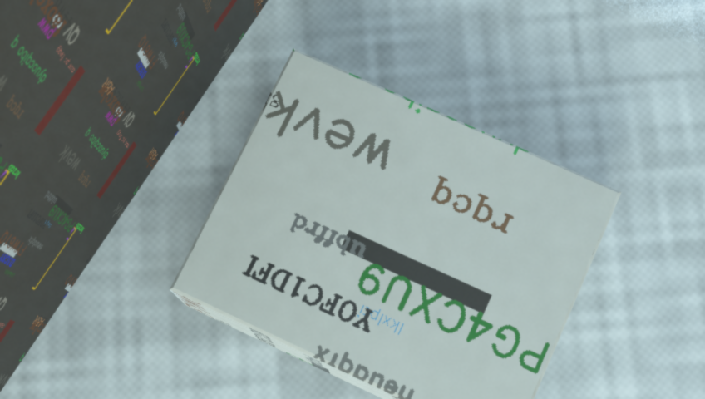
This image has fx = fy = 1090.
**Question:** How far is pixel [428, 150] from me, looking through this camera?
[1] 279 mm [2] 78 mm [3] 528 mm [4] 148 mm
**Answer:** 1

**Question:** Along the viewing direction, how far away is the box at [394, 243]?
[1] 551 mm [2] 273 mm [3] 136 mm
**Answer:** 2

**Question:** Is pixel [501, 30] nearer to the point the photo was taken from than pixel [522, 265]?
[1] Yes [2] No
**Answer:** 2

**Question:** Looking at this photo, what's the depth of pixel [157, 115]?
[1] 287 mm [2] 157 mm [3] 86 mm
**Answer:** 1

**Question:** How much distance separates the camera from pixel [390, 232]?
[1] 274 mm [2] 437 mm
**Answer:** 1

